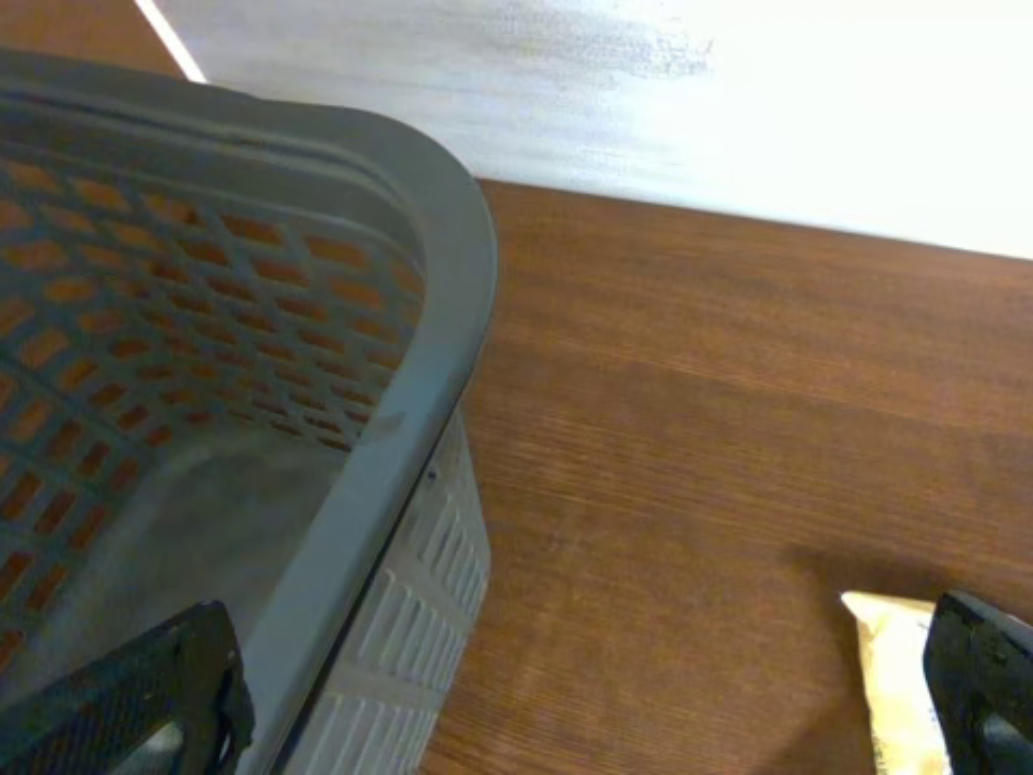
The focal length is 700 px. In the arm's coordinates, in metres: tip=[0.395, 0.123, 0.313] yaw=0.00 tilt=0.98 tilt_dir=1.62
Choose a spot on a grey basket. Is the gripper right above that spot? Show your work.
Grey basket: pixel (194, 255)
Going straight down, the gripper lands at: (630, 754)
Gap right in the picture ≈ -0.171 m
Gap up in the picture ≈ 0.173 m
Picture right, in the arm's axes = (cos(yaw), sin(yaw)) = (cos(0.00), sin(0.00)) = (1.000, 0.000)
Picture up, in the arm's axes = (-sin(yaw), cos(yaw)) = (0.000, 1.000)
Move = gap right × picture right + gap up × picture up = -0.171 × (1.000, 0.000) + 0.173 × (0.000, 1.000) = (-0.171, 0.173) m
Target = tip + move = (0.395, 0.123) + (-0.171, 0.173) = (0.224, 0.296) m
Length of the move = √((-0.171)² + 0.173²) = 0.243 m
Lined up (within 0.02 m)? 0.243 ≥ 0.02, so no
